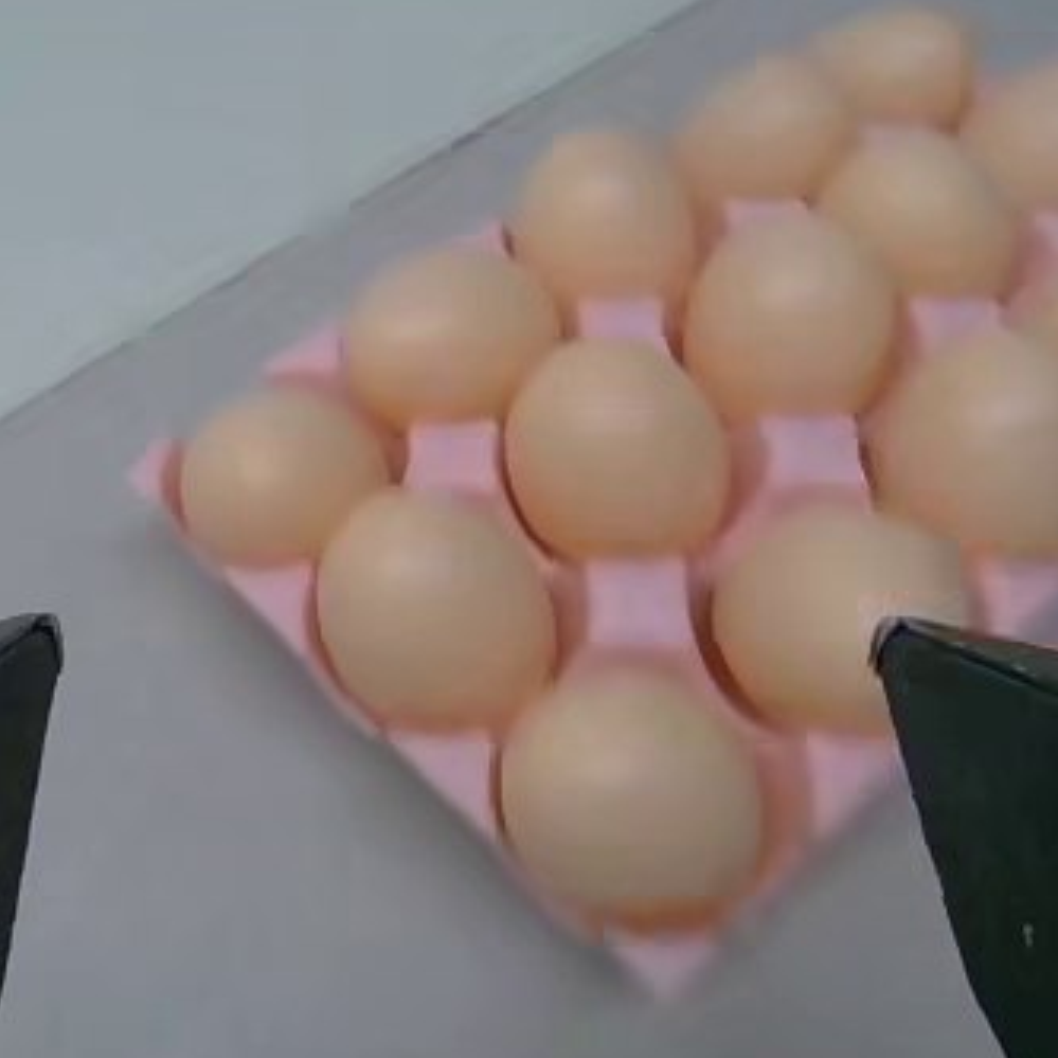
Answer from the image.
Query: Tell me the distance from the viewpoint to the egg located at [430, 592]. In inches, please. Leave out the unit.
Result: 7.7
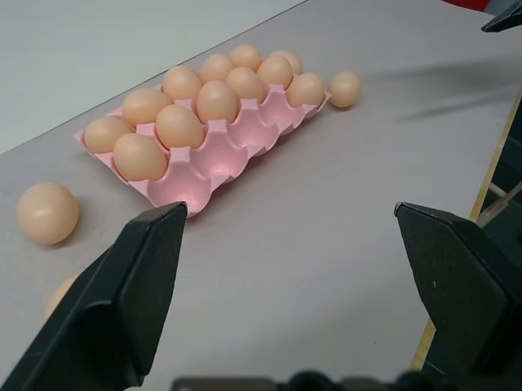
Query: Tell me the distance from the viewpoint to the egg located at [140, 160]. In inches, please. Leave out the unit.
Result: 9.8
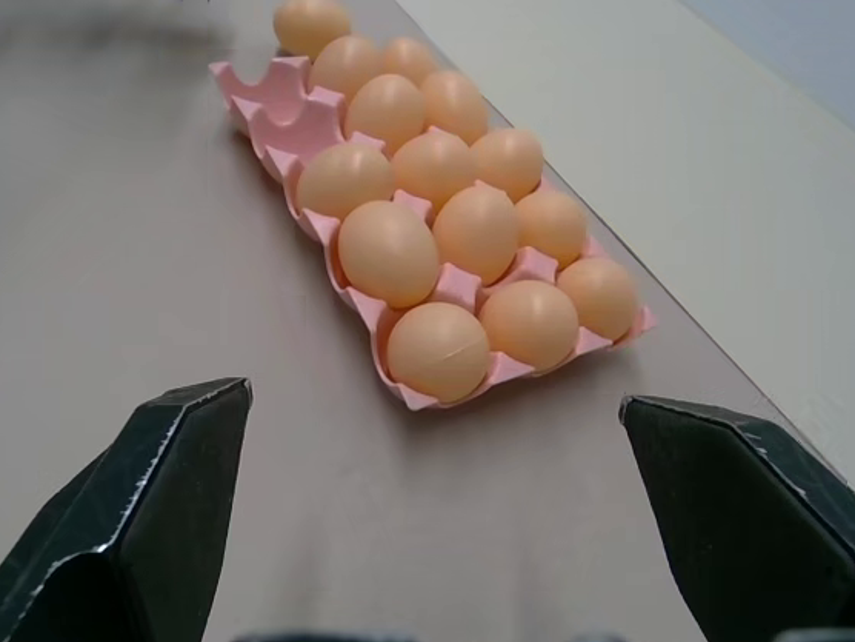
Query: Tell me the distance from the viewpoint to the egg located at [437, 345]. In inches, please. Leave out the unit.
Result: 8.9
